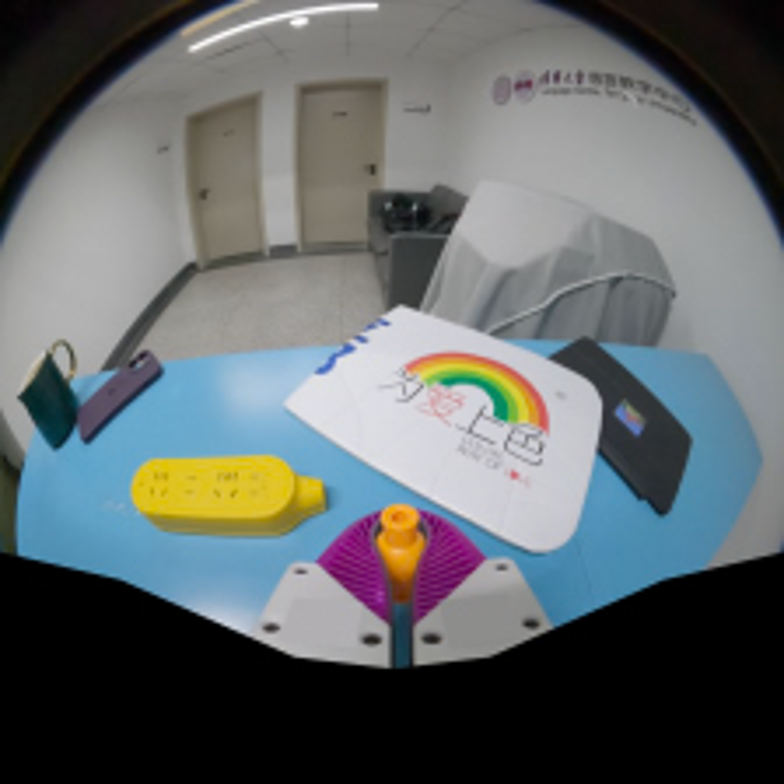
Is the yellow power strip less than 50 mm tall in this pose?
yes

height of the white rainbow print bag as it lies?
It's 20 mm tall.

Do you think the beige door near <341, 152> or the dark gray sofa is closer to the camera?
That would be the dark gray sofa.

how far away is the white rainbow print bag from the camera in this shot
The depth is 258 mm.

